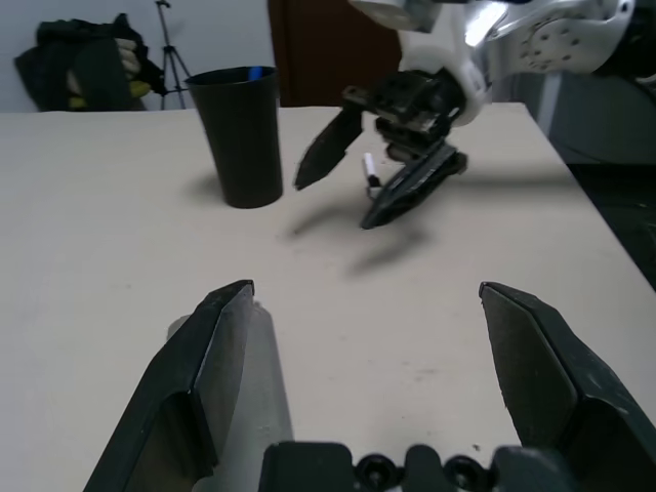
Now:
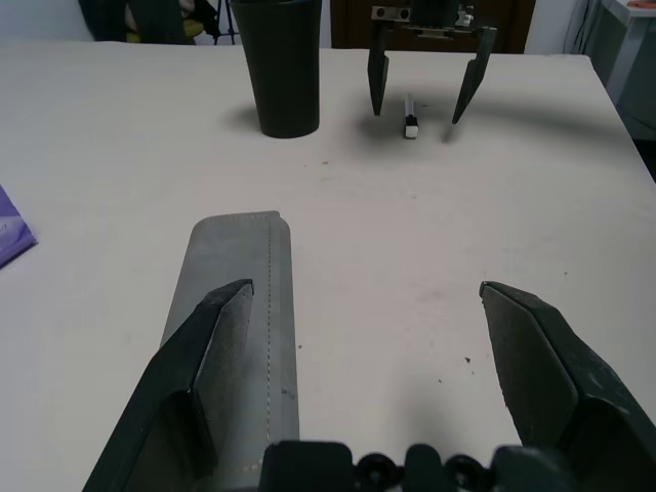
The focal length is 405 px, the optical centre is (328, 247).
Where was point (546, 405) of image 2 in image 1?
on the gripper
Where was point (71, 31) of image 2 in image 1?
[12, 101]
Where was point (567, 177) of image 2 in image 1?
[530, 229]
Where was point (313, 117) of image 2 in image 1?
[276, 186]
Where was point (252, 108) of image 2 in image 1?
[213, 178]
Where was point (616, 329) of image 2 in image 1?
hidden
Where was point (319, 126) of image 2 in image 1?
[283, 194]
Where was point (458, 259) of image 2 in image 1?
[445, 330]
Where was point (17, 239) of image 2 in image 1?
out of view
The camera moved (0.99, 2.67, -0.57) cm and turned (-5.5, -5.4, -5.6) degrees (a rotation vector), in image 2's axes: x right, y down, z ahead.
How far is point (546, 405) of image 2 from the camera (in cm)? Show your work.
Same point in image 1: it moves with the camera, so can't triangulate
Depth ≈ 8.2 cm
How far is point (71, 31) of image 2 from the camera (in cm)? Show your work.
Same point in image 1: (12, 101)
Lens distortion: small
Without the rotation = (12, 101) rotated by (5.5, 5.4, 5.6) degrees = (75, 38)
Disparity in y = 38 − 31 = 7 px, too small to triangulate
Depth ≈ 148.0 cm
